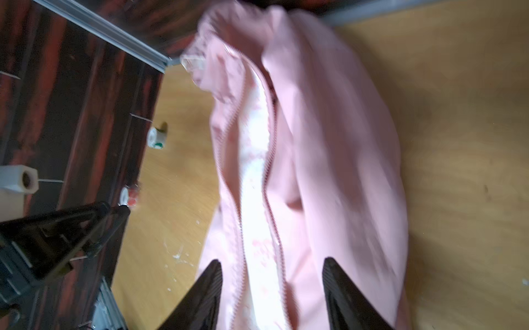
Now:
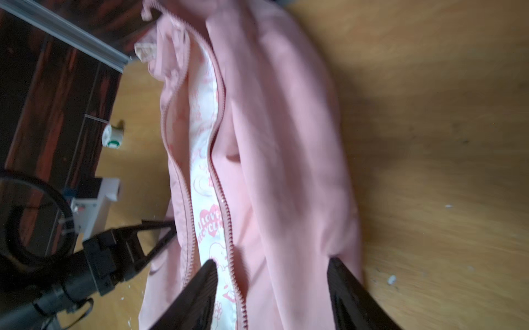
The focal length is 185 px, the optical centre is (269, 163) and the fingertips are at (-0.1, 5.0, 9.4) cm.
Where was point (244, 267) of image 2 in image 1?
[295, 303]
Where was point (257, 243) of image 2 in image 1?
[312, 286]
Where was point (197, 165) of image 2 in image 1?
[249, 194]
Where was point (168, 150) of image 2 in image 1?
[220, 175]
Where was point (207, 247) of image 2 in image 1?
[259, 276]
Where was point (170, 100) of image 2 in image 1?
[225, 129]
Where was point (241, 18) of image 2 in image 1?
[301, 53]
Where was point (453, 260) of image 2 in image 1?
out of view
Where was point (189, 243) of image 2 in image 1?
[240, 265]
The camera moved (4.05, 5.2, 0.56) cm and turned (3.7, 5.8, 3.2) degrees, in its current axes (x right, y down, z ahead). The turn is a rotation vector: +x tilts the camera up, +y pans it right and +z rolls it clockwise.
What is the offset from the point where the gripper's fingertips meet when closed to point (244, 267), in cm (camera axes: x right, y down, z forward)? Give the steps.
Same point in image 1: (295, 303)
Lens distortion: small
Corrected for the turn = (295, 303) rotated by (-3.7, -5.8, -3.2) degrees = (285, 320)
Shift in y = 320 - 267 = 53 px
Pixels from centre = 320 - 163 = 157 px
Depth = (focal length · move down - pixels from centre · move ahead) / shift = (185 · 5.2 - 157 · 0.56) / 53 = (962 - 87.92) / 53 = 874.08 / 53 = 16.5 cm
Right of the camera ≈ -2.2 cm
Down from the camera ≈ 8.7 cm
From the fingertips = (right, down, depth) - fingertips = (-2.2, 8.7, 16.5) - (-0.1, 5.0, 9.4) = (-2.1, 3.7, 7.1) cm
Is that point where the fingertips would close? no
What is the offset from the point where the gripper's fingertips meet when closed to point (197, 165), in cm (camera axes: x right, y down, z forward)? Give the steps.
Same point in image 1: (249, 194)
Lens distortion: small
Corrected for the turn = (249, 194) rotated by (-3.7, -5.8, -3.2) degrees = (232, 209)
Shift in y = 209 - 165 = 44 px
Pixels from centre = 209 - 163 = 46 px
Depth = (focal length · move down - pixels from centre · move ahead) / shift = (185 · 5.2 - 46 · 0.56) / 44 = (962 - 25.76) / 44 = 936.24 / 44 = 21.3 cm
Right of the camera = (x - centre x) · depth / focal length = (197 - 269) · 21.3 / 185 = -8.3 cm
Down from the camera = (y - centre y) · depth / focal length = (165 - 163) · 21.3 / 185 = 0.2 cm
From the fingertips = (right, down, depth) - fingertips = (-8.3, 0.2, 21.3) - (-0.1, 5.0, 9.4) = (-8.2, -4.8, 11.9) cm
Is that point where the fingertips would close? no
